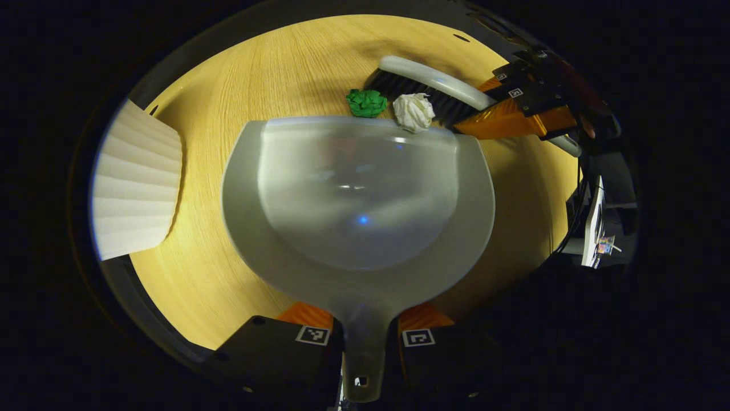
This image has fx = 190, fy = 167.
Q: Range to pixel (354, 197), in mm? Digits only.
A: 157
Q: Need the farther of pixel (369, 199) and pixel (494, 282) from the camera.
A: pixel (494, 282)
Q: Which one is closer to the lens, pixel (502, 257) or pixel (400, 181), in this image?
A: pixel (400, 181)
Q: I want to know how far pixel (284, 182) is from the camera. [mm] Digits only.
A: 150
